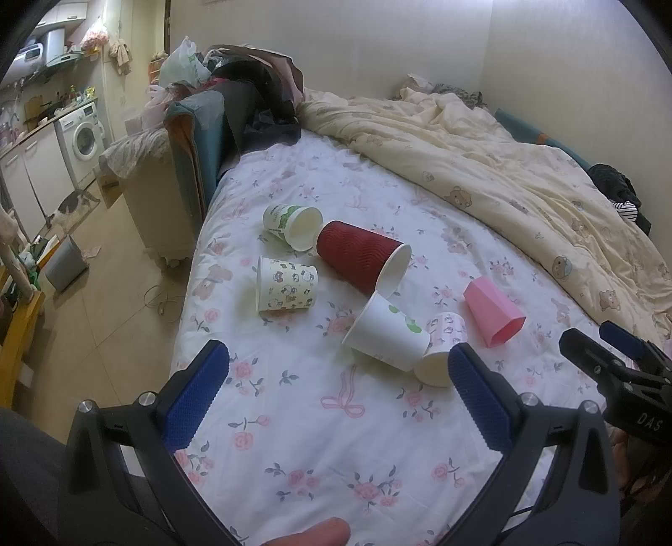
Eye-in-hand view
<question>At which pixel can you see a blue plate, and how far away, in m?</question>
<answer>Not in view</answer>
<question>Find a green-print cup and give the pixel.</question>
<answer>(292, 223)</answer>
<question>Point to a pink plastic cup, then give the depth in m.</question>
<answer>(494, 313), 0.299 metres</answer>
<question>Point to the red ribbed cup, then give the depth in m.</question>
<answer>(361, 256), 0.324 metres</answer>
